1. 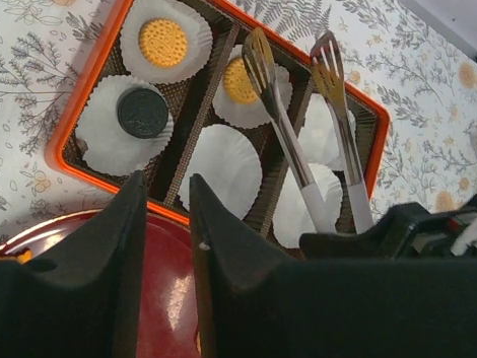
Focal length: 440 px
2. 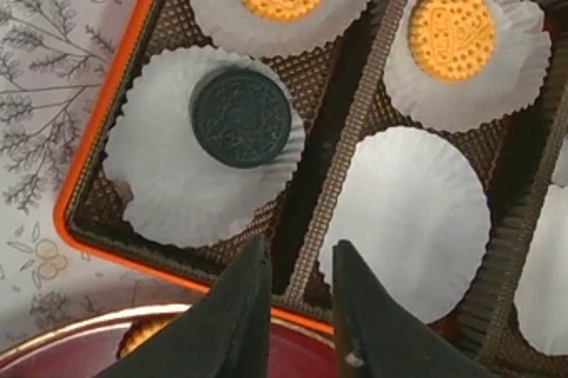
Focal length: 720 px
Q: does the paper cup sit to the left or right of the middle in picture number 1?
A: Left.
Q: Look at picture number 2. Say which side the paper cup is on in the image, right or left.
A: Left.
